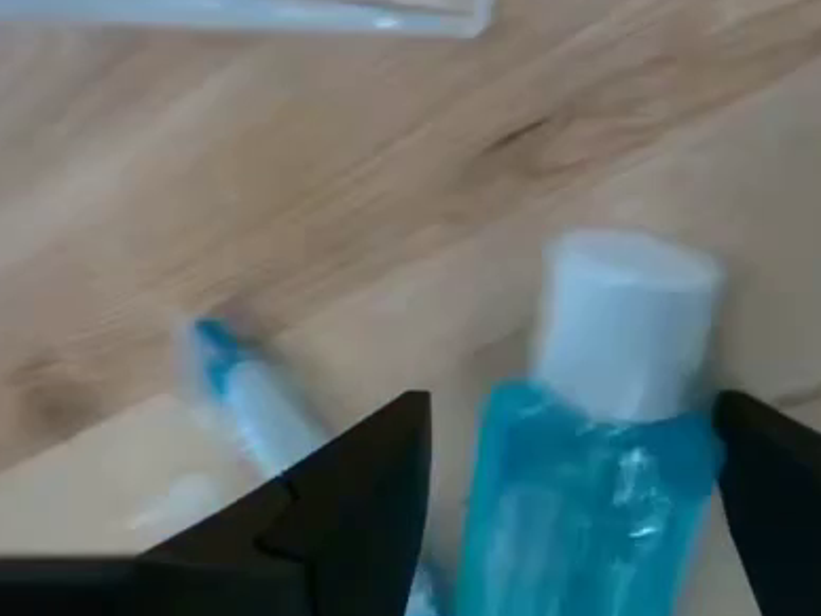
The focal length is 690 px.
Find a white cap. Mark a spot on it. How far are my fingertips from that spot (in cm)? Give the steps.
Where the fingertips would meet: pixel (574, 419), depth ≈ 10.9 cm
White cap: pixel (631, 297), depth ≈ 9.6 cm
Forward = object depth − fingertip depth = 9.6 − 10.9 = -1.3 cm
Right of the fingertips ≈ 0.7 cm
Down from the fingertips ≈ -1.9 cm
Total distance = √(forward² + right² + down²) = √((-1.3)² + 0.7² + (-1.9)²) = 2.4 cm
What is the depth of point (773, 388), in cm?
10.1
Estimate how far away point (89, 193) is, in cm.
12.5
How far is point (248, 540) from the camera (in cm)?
6.2
